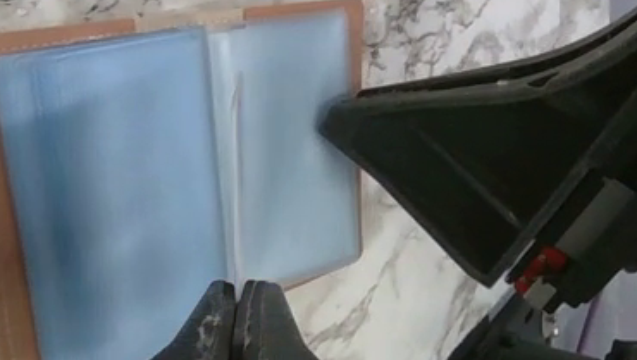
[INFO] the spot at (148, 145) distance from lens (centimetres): 21.2
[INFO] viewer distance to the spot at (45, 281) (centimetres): 19.0
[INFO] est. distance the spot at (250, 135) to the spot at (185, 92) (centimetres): 3.6
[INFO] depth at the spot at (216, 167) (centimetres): 23.7
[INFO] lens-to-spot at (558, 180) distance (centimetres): 22.3
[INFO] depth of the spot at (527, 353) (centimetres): 45.5
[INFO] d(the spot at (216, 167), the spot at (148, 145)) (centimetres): 3.0
